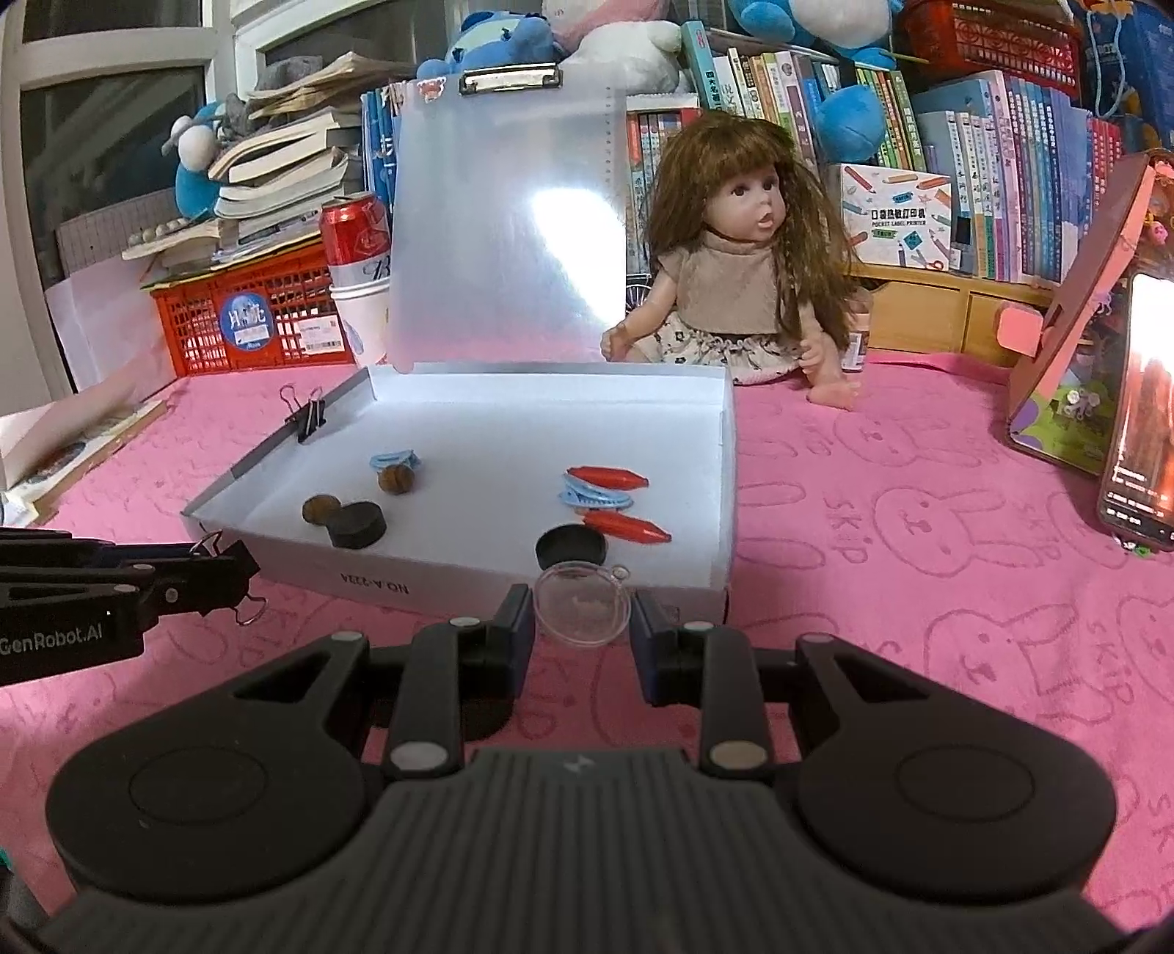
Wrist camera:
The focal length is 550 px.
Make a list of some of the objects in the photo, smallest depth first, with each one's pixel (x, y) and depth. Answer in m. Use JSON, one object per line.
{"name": "black round cap", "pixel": [567, 542], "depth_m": 0.265}
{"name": "black round cap", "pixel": [359, 525], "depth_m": 0.281}
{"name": "blue hair clip", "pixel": [577, 493], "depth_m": 0.293}
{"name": "brown nut", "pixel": [316, 510], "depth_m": 0.294}
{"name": "brown nut", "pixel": [398, 479], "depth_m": 0.318}
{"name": "white box", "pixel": [465, 465], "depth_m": 0.344}
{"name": "doll", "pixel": [750, 255], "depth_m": 0.399}
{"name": "white box", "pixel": [890, 216], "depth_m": 0.417}
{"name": "red soda can", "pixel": [355, 232], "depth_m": 0.442}
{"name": "transparent clipboard", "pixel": [508, 234], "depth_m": 0.471}
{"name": "red plastic basket", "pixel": [278, 311], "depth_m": 0.571}

